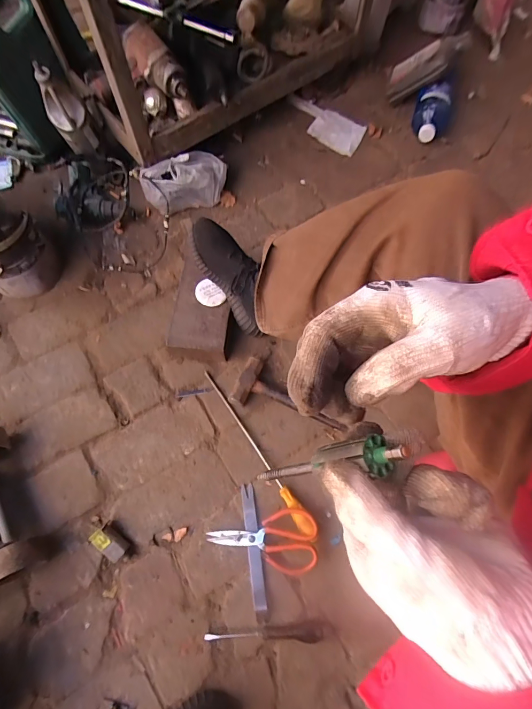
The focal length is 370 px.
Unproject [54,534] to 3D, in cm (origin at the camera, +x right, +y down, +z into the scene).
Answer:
(-38.2, 32.7, 64.7)

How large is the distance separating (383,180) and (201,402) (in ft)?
2.701

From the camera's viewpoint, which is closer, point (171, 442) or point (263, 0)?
point (171, 442)

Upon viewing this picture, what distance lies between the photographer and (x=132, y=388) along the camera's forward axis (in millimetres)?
748

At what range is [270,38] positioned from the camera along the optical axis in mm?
923

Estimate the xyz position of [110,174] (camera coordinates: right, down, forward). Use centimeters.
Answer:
(-36.2, -41.7, 89.2)

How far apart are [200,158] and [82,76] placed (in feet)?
0.979

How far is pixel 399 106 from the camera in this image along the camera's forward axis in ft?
3.532

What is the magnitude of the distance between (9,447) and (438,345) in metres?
0.768

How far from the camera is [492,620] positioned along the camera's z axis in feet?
0.484

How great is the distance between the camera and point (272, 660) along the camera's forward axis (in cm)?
58.5

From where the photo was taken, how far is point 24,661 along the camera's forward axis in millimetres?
583

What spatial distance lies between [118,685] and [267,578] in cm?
28.8

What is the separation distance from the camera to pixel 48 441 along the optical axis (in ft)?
2.334

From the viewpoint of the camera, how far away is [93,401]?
745mm

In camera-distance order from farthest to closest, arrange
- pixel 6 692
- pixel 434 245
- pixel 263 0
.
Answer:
pixel 263 0, pixel 6 692, pixel 434 245

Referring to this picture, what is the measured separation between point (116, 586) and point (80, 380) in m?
0.397

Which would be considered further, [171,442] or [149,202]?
[149,202]

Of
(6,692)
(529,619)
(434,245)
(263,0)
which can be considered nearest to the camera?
(529,619)

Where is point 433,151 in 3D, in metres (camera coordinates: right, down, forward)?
(0.480, -0.577, 1.080)

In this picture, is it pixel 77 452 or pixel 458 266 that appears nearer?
pixel 458 266

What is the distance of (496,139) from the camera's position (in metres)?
1.116

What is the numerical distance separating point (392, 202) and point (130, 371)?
577mm
